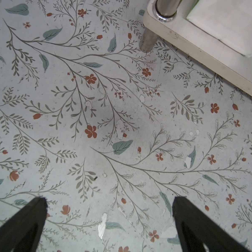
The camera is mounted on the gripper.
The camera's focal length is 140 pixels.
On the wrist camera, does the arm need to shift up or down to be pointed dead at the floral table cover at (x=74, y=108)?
Needs to go up.

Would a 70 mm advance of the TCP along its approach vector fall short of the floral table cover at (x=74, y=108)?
yes

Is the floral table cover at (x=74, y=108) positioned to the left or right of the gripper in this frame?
Left for the floral table cover at (x=74, y=108).

